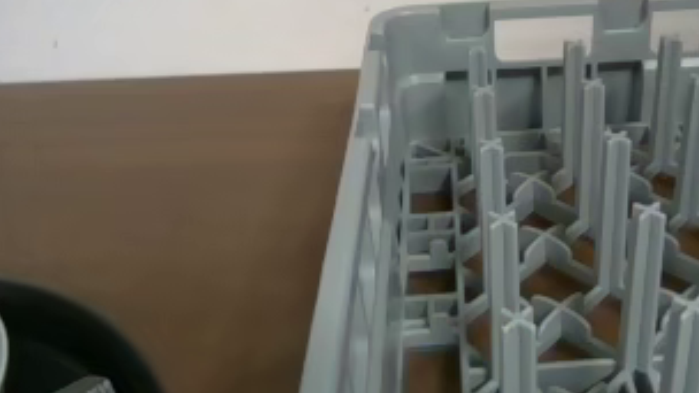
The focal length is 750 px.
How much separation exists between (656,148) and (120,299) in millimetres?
312

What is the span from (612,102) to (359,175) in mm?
236

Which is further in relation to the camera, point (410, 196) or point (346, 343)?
point (410, 196)

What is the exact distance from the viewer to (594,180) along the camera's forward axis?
0.376 m

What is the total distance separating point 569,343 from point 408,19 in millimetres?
210

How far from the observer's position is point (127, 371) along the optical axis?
0.336 metres

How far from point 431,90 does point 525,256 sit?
0.143 meters

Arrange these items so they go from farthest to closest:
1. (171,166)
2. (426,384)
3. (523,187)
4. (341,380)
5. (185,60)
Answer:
(185,60) → (171,166) → (523,187) → (426,384) → (341,380)

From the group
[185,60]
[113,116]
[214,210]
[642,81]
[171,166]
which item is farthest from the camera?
[185,60]

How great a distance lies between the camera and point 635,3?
42.4 cm

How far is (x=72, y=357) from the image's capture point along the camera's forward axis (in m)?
0.360

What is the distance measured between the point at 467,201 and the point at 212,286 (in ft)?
0.474

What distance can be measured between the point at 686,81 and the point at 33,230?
0.409 meters

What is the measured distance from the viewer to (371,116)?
328mm

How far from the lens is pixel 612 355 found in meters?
0.305

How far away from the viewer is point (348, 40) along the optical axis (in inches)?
24.61

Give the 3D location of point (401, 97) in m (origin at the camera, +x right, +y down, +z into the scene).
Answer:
(0.033, -0.060, 0.454)

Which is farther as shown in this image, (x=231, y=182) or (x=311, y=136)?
(x=311, y=136)

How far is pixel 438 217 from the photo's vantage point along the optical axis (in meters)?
0.408

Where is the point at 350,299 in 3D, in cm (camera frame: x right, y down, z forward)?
(0.2, 3.1, 23.4)

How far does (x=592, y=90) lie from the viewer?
1.173 ft

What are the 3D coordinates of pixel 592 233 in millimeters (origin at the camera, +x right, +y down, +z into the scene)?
(127, 20, 378)

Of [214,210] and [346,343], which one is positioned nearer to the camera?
[346,343]
